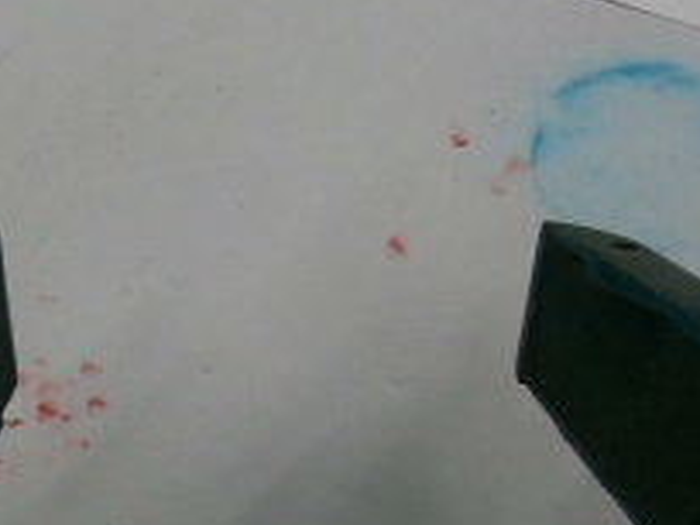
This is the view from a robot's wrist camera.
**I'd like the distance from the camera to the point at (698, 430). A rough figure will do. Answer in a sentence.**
The point at (698, 430) is at a depth of 0.08 m.

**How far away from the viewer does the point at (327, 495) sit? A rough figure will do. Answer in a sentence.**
The camera is separated from the point at (327, 495) by 0.12 m.

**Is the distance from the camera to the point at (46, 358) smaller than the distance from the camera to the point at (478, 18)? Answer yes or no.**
Yes

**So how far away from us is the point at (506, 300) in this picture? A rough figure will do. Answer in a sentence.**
The camera depth at the point at (506, 300) is 0.14 m.

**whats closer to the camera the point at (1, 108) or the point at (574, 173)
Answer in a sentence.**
The nearer to the camera, of the point at (1, 108) and the point at (574, 173), is the point at (574, 173).

